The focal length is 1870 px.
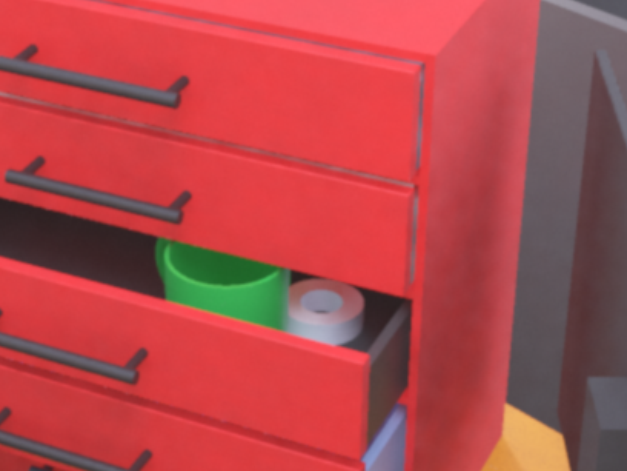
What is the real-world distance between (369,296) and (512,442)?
24.0cm

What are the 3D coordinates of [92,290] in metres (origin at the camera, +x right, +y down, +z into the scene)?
(-0.155, 0.038, 1.311)

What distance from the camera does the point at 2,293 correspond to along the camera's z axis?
134.6 centimetres

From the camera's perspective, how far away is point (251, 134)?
1.278 m

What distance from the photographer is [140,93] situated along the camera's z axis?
125.6 centimetres

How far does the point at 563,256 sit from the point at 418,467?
2.158 ft

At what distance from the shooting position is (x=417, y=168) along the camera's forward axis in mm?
1262

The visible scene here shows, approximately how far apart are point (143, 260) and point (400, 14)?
1.139 ft

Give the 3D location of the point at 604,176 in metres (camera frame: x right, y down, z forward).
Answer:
(0.199, -0.041, 1.308)

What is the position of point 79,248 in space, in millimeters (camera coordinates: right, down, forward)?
(-189, 11, 1508)

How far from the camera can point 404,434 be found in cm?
138.1

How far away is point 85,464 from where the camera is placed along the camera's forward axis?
4.418ft

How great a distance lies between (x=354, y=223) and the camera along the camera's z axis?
1279 millimetres

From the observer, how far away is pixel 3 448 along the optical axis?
1.426 metres

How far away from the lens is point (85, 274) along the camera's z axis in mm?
1474
